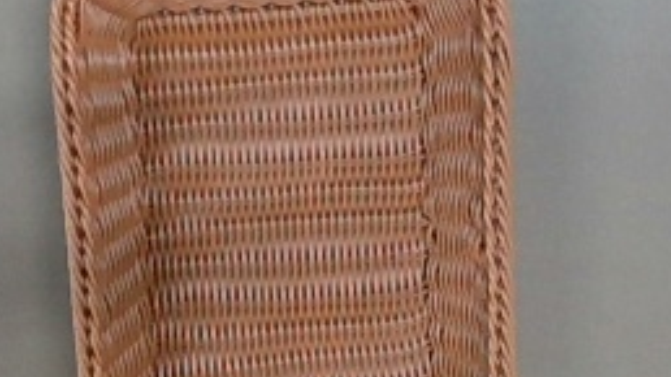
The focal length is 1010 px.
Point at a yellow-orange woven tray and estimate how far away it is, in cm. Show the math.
Pixel: (282, 113)
Opposite edges: (72, 258), (510, 230)
Size in the image = √((510 − 72)² + (258 − 230)²) = 439 px
Physical size ≈ 24.3 cm
Depth = focal length × physical size ÷ size in the image = 1010 × 24.3 ÷ 439 = 55.9 cm
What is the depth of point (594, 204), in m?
0.611
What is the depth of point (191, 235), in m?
0.611
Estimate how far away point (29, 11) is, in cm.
59.2
